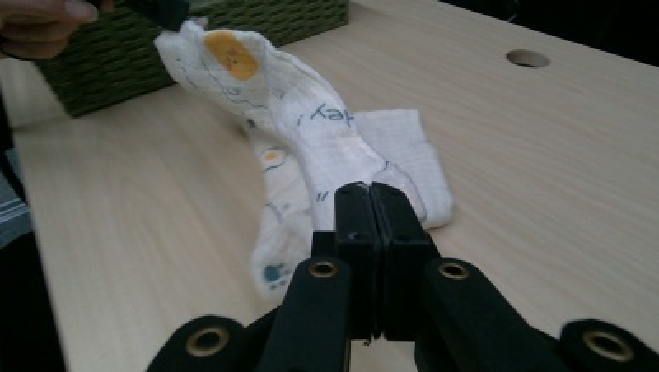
(1) Report the point-to-point distance between the point at x=495, y=190 and the cloth @ x=312, y=127.
A: 17.1 cm B: 1.6 cm C: 3.6 cm D: 7.8 cm
Solution: A
(2) I want to know how far the point at x=163, y=244 is from the camera.
A: 25.7 cm B: 16.3 cm
Solution: A
(3) Which is further off, the cloth @ x=312, y=127 or the point at x=495, y=190?
A: the point at x=495, y=190 B: the cloth @ x=312, y=127
Solution: A
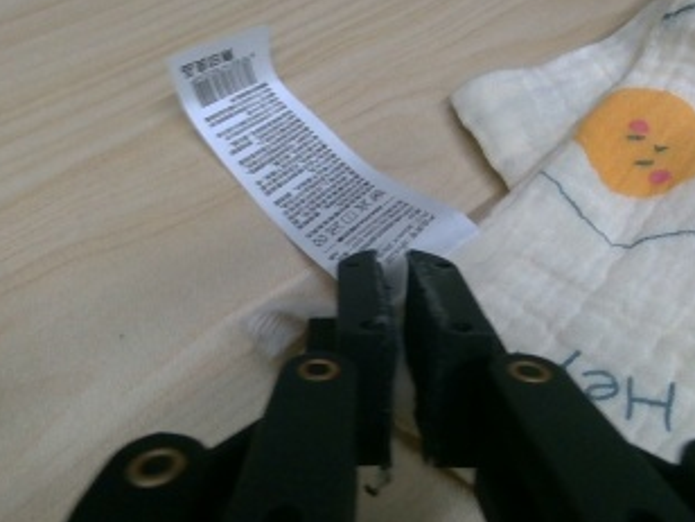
(4) Report the point-to-point distance between the point at x=427, y=256 and the care label @ x=308, y=161.
A: 1.2 cm B: 5.3 cm C: 2.5 cm D: 0.6 cm
Solution: B
(5) I want to know how far the care label @ x=308, y=161 is from the camera.
A: 13.3 cm B: 6.5 cm
Solution: A
(6) Which is further off, the point at x=427, y=256 or the point at x=326, y=423?
A: the point at x=427, y=256 B: the point at x=326, y=423
Solution: A
